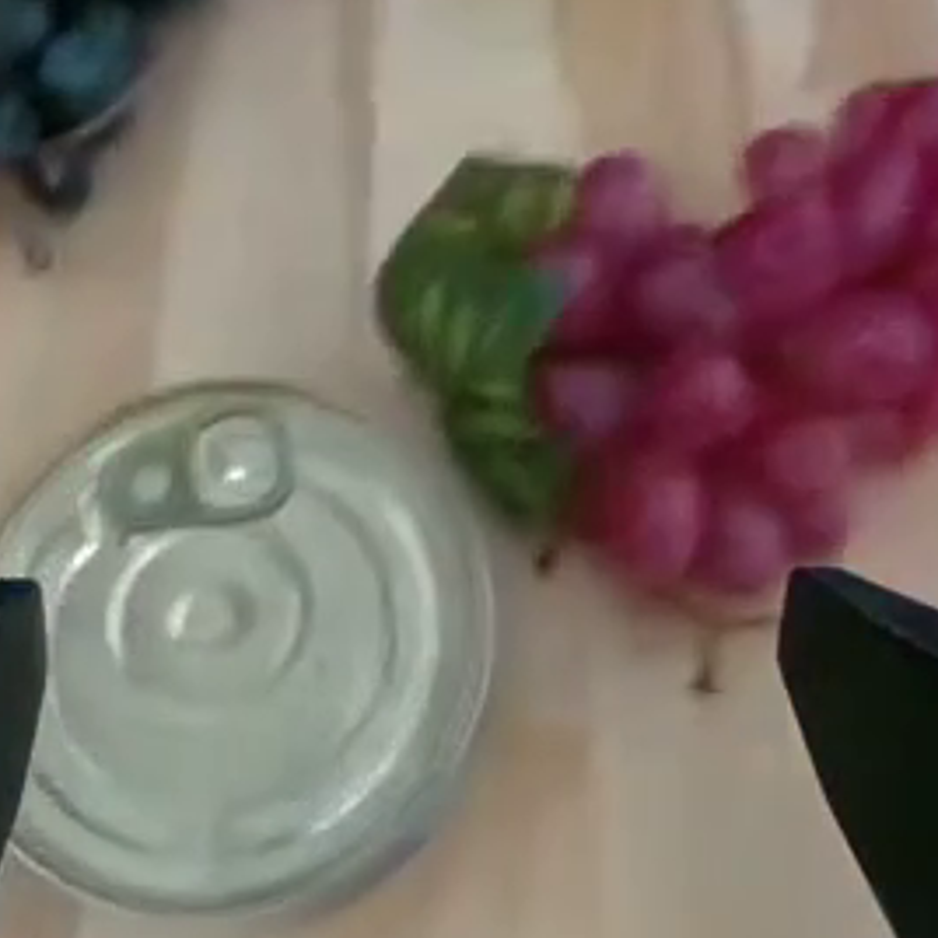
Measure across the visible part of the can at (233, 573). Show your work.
Real size ~ 8.5 cm
Endpoints: (207, 383), (279, 907)
Size in pixels = sqrt((279 - 207)**2 + (907 - 383)**2) = 529 px
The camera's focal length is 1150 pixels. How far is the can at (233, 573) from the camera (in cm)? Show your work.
Depth = focal length * real size / size in pixels = 1150 * 8.5 / 529 = 18.5 cm
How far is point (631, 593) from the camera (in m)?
0.21
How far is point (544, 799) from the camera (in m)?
0.20
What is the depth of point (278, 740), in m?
0.17
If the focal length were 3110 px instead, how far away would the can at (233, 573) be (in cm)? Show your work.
Depth = focal length * real size / size in pixels = 3110 * 8.5 / 529 = 50.0 cm
